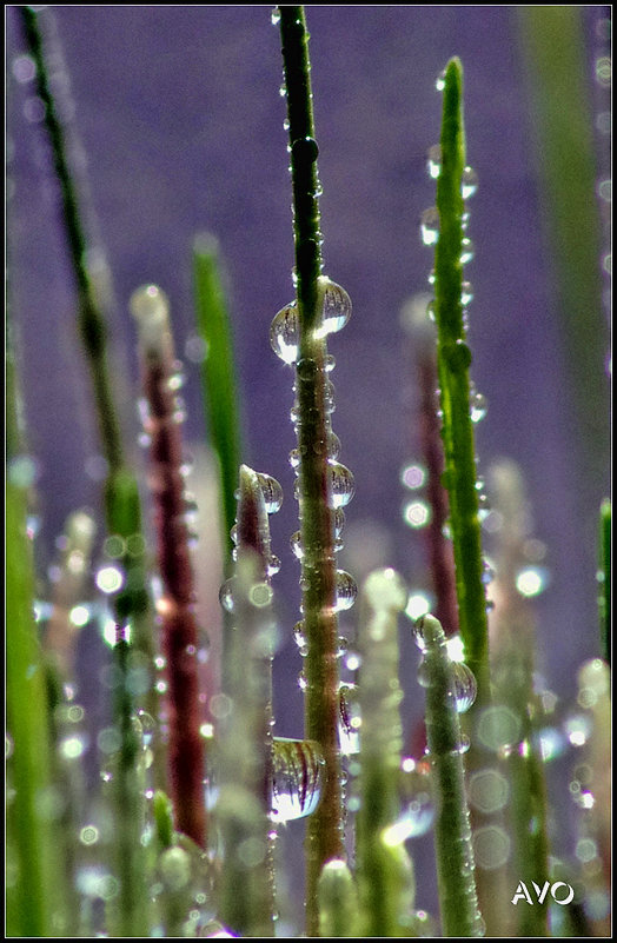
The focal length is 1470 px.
How wide must the gripper open to fit around the reddish-purple stem near column 174, row 598 in mm? Answer in JSON.
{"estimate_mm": 2}
Where along the depth axis is the reddish-purple stem near column 174, row 598, counting from the camera in mm? Answer in JSON.
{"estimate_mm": 79}
